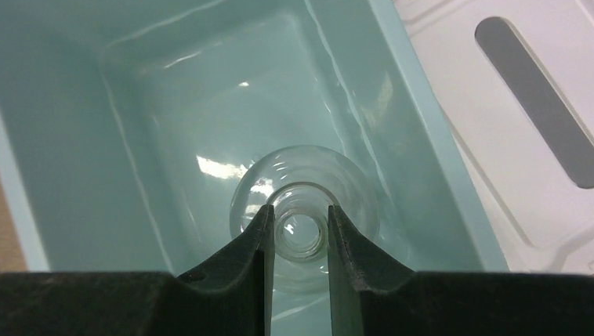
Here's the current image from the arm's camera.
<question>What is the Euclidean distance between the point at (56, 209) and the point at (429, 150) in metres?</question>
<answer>Around 0.196 m.</answer>
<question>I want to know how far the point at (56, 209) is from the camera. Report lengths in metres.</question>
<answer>It's roughly 0.179 m from the lens.</answer>
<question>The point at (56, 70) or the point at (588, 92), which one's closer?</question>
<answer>Closer: the point at (56, 70)</answer>
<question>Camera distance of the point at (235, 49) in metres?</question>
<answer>Around 0.316 m.</answer>
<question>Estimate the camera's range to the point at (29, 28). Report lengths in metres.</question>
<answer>About 0.214 m.</answer>
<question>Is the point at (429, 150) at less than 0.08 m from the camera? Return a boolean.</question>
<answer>False</answer>
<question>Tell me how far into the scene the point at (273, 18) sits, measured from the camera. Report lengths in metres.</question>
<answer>About 0.307 m.</answer>
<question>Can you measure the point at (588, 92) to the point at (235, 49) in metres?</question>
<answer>Roughly 0.312 m in a straight line.</answer>
